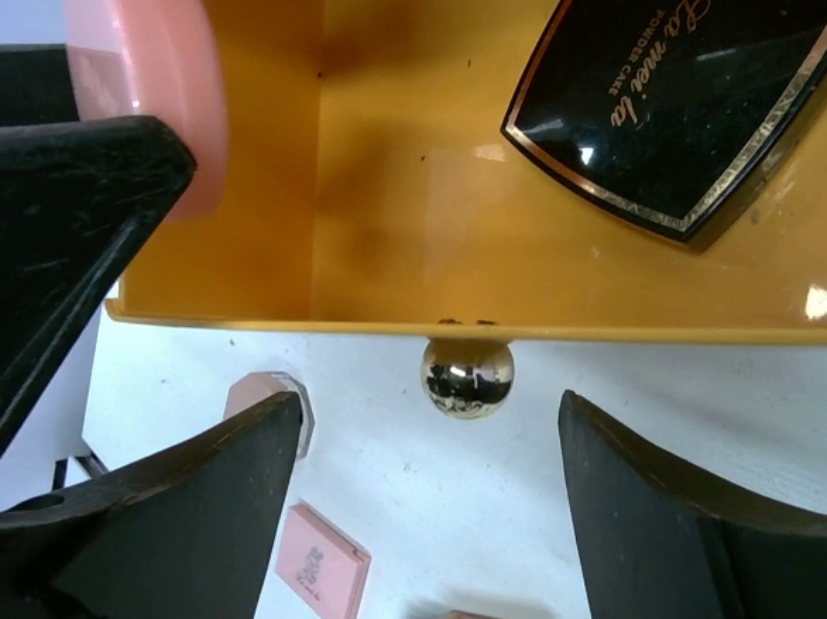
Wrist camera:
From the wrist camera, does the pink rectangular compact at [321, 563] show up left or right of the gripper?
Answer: Left.
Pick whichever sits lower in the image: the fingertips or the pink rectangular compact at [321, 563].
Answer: The pink rectangular compact at [321, 563].
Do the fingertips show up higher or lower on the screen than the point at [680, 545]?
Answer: Higher.
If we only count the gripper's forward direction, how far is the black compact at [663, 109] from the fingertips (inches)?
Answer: 1.5 in.
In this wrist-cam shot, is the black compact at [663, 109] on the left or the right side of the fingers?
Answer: Right.
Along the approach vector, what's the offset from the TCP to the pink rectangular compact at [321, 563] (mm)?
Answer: 35 mm.
